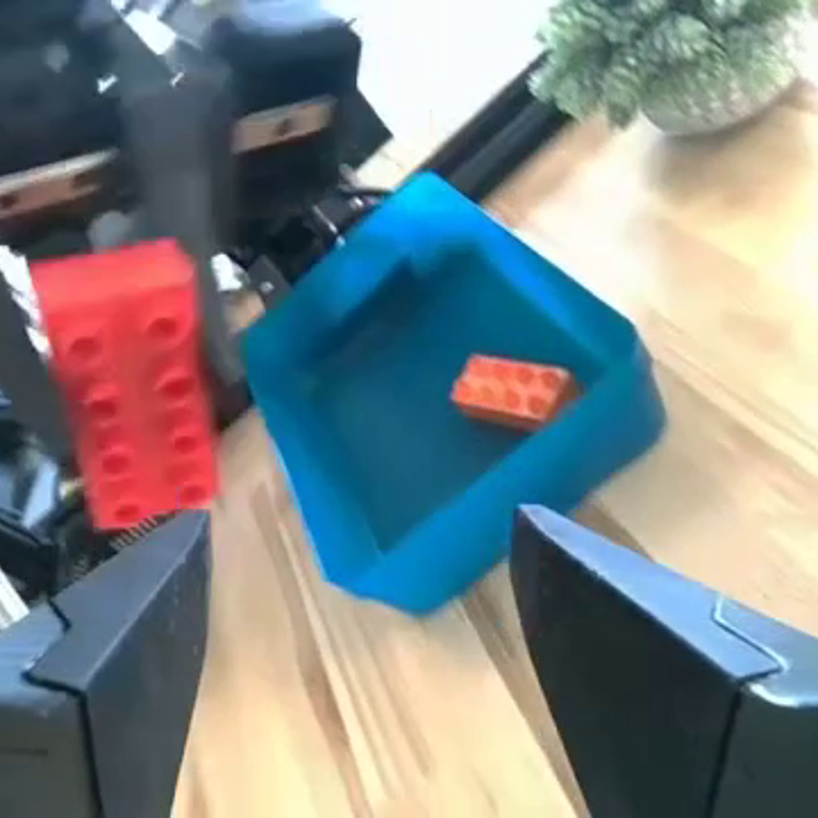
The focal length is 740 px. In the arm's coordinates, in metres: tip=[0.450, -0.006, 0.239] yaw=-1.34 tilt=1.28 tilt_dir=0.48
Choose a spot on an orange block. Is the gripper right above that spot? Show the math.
Orange block: at (514, 394)
Spot straight below the gripper: below the picture
Offset right in the picture ≈ -0.034 m
Offset up in the picture ≈ 0.237 m
Picture right, in the arm's axes = (cos(yaw), sin(yaw)) = (cos(-1.34), sin(-1.34)) = (0.229, -0.973)
Picture up, in the arm's axes = (-sin(yaw), cos(yaw)) = (0.973, 0.229)
Move = offset right · picture right + offset up · picture up = -0.034 · (0.229, -0.973) + 0.237 · (0.973, 0.229) = (0.223, 0.087) m
Goal = tip + move = (0.450, -0.006) + (0.223, 0.087) = (0.673, 0.081) m
Distance to move = √(0.223² + 0.087²) = 0.239 m
Lined up (within 0.02 m)? 0.239 ≥ 0.02, so no
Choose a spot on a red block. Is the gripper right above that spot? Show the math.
Red block: at (114, 296)
Spot straight below the gripper: below the picture
Offset right in the picture ≈ -0.038 m
Offset up in the picture ≈ 0.062 m
Picture right, in the arm's axes = (cos(yaw), sin(yaw)) = (cos(-1.34), sin(-1.34)) = (0.229, -0.973)
Picture up, in the arm's axes = (-sin(yaw), cos(yaw)) = (0.973, 0.229)
Move = offset right · picture right + offset up · picture up = -0.038 · (0.229, -0.973) + 0.062 · (0.973, 0.229) = (0.052, 0.051) m
Goal = tip + move = (0.450, -0.006) + (0.052, 0.051) = (0.502, 0.045) m
Distance to move = √(0.052² + 0.051²) = 0.073 m
Lined up (within 0.02 m)? 0.073 ≥ 0.02, so no
